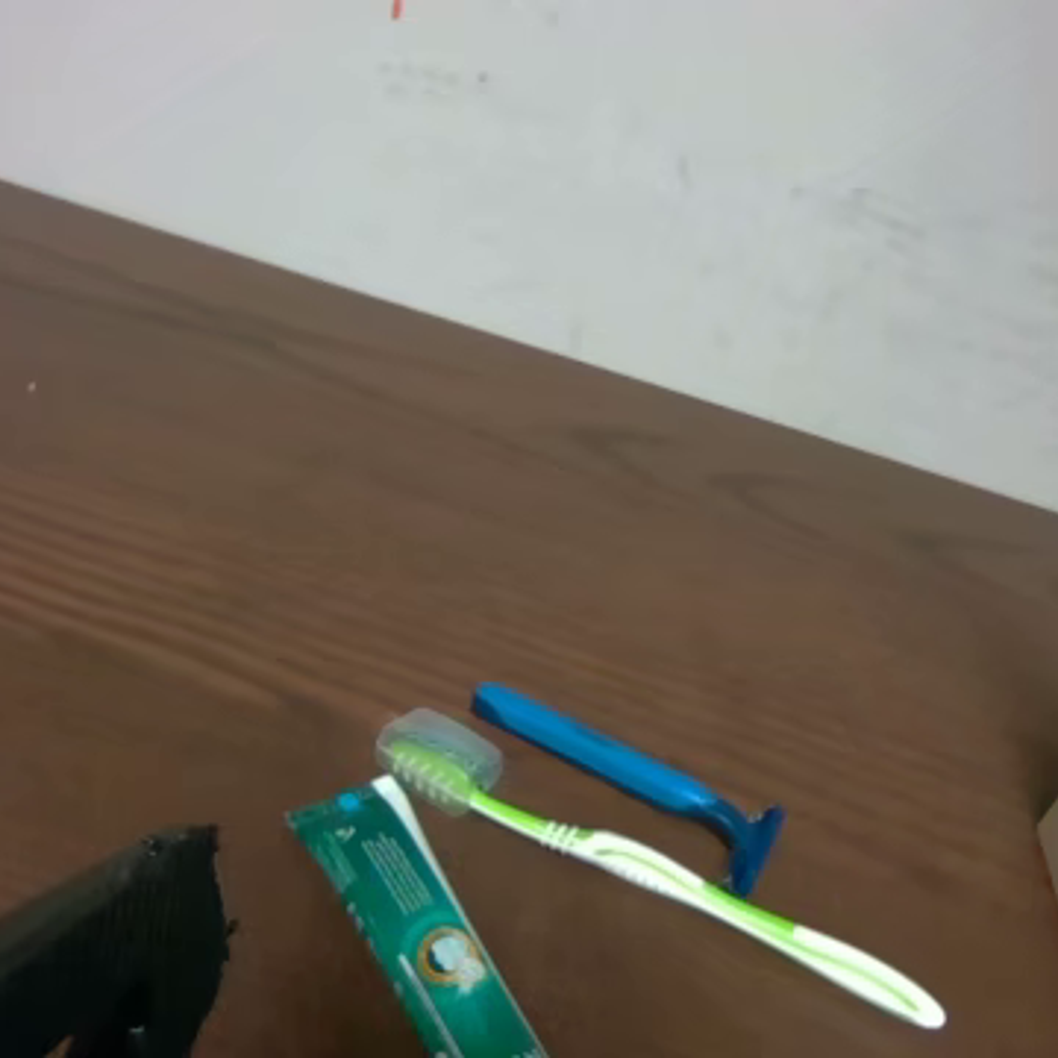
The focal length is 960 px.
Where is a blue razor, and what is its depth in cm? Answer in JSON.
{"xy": [512, 709], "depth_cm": 32.7}
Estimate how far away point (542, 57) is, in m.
0.526
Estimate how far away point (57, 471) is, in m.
0.375
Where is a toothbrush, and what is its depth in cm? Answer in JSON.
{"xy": [421, 765], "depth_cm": 29.4}
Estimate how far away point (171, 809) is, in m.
0.269
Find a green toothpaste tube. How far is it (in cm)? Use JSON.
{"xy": [362, 836], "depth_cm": 26.9}
